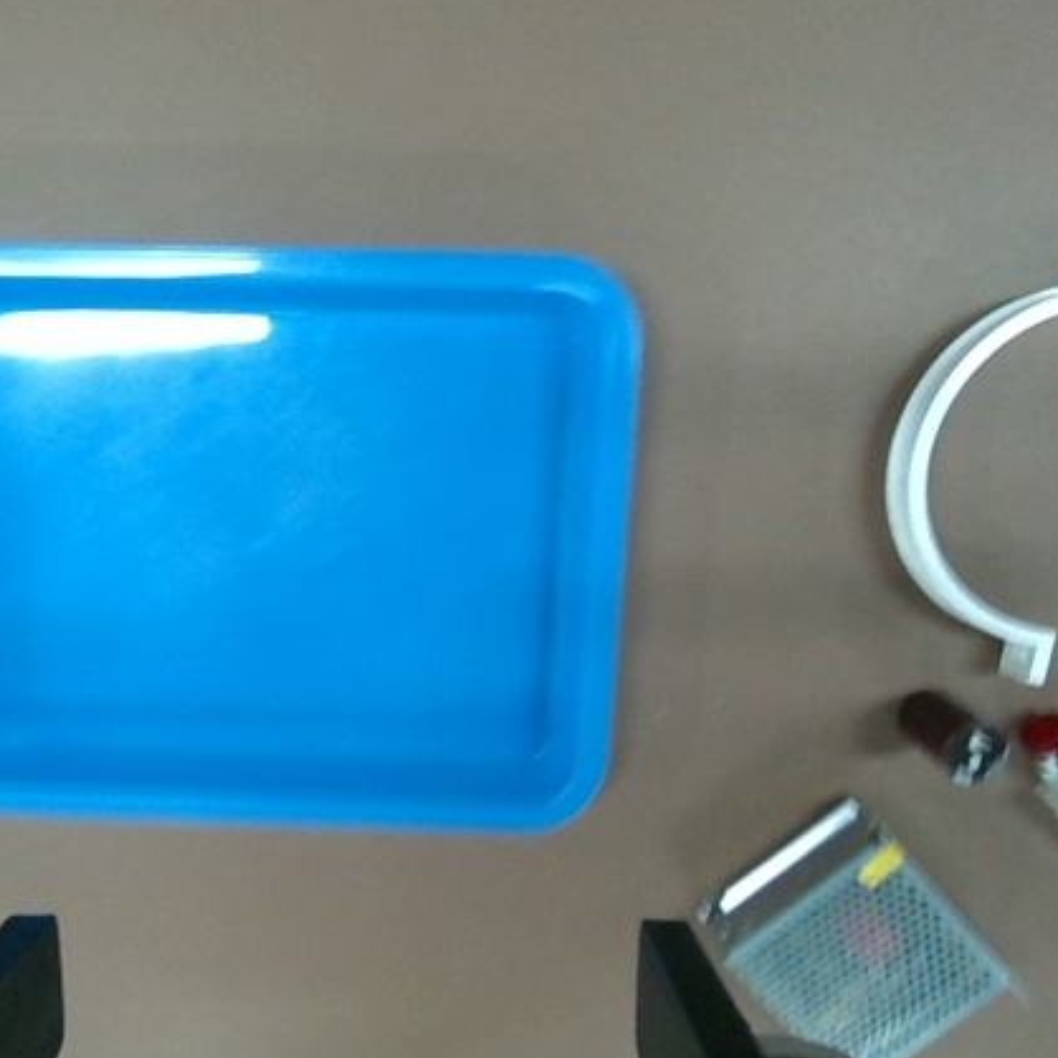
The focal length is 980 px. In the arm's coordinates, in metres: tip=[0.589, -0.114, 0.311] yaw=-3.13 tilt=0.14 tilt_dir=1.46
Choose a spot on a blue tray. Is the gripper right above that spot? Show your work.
Blue tray: pixel (259, 527)
Where the gripper would land: (399, 584)
Gap right in the image ≈ -0.066 m
Gap up in the image ≈ 0.029 m
Image right, in the arm's axes = (cos(yaw), sin(yaw)) = (cos(-3.13), sin(-3.13)) = (-1.000, -0.012)
Image up, in the arm's axes = (-sin(yaw), cos(yaw)) = (0.012, -1.000)
Move = gap right × image right + gap up × image up = -0.066 × (-1.000, -0.012) + 0.029 × (0.012, -1.000) = (0.066, -0.028) m
New position = tip + move = (0.589, -0.114) + (0.066, -0.028) = (0.655, -0.142) m
Distance to move = √(0.066² + (-0.028)²) = 0.072 m
Lined up (within 0.02 m)? 0.072 ≥ 0.02, so no
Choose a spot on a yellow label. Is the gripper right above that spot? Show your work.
Yellow label: pixel (889, 859)
Where the gripper would land: (399, 584)
Gap right in the image ≈ 0.231 m
Gap up in the image ≈ -0.132 m
Image right, in the arm's axes = (cos(yaw), sin(yaw)) = (cos(-3.13), sin(-3.13)) = (-1.000, -0.012)
Image up, in the arm's axes = (-sin(yaw), cos(yaw)) = (0.012, -1.000)
Move = gap right × image right + gap up × image up = 0.231 × (-1.000, -0.012) + (-0.132) × (0.012, -1.000) = (-0.233, 0.129) m
New position = tip + move = (0.589, -0.114) + (-0.233, 0.129) = (0.356, 0.015) m
Distance to move = √((-0.233)² + 0.129²) = 0.266 m
Lined up (within 0.02 m)? 0.266 ≥ 0.02, so no
